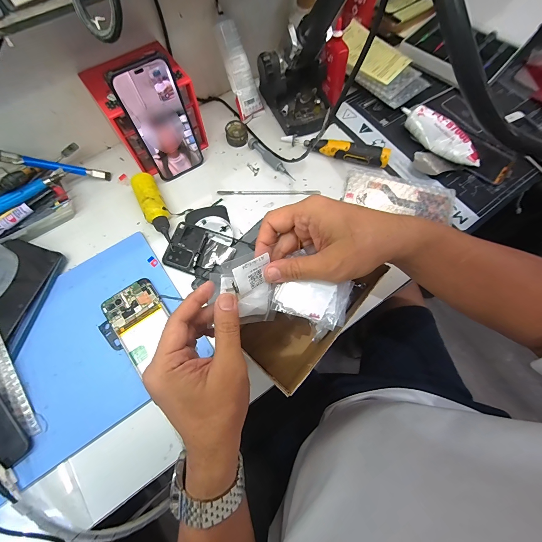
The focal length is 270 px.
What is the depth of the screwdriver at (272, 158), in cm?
46.7
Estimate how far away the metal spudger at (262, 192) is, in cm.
45.1
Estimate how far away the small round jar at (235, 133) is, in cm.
48.3
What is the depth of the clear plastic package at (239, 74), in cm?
45.6
